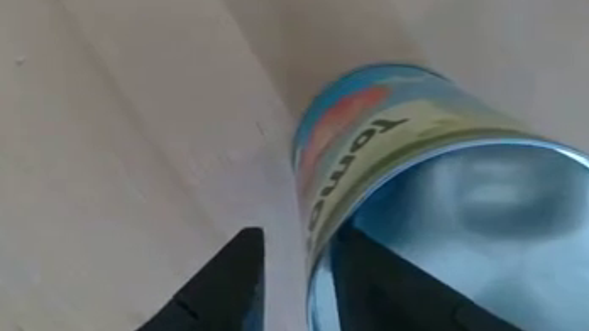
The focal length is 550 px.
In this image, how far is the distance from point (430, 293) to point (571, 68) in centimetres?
13.8

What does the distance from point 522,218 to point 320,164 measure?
0.047m

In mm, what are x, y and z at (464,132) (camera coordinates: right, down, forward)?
(31, -6, 105)

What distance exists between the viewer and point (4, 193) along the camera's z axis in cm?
19.4

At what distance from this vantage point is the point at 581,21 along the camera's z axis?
0.179 metres

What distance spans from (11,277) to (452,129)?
17.9cm

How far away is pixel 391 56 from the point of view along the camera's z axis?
0.594ft

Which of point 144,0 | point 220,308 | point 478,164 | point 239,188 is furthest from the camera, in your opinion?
point 239,188

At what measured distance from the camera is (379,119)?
0.404 ft

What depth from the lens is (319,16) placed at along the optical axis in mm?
176

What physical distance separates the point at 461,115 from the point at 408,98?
1.9 cm

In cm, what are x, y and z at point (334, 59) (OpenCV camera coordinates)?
(1.3, -3.5, 18.1)

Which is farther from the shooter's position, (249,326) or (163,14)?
(163,14)

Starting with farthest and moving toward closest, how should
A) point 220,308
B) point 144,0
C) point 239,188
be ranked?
point 239,188 → point 144,0 → point 220,308

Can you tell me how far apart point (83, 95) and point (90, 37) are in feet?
0.065

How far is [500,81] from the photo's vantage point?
0.185 meters

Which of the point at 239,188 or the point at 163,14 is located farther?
the point at 239,188

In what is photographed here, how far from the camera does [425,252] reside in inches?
5.12

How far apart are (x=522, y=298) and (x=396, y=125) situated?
0.051m

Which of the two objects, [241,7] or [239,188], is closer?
[241,7]

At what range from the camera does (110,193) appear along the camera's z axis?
19.5 centimetres

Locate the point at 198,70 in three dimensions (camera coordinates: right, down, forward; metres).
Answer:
(-0.032, -0.032, 0.181)

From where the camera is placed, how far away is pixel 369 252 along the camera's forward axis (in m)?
0.093
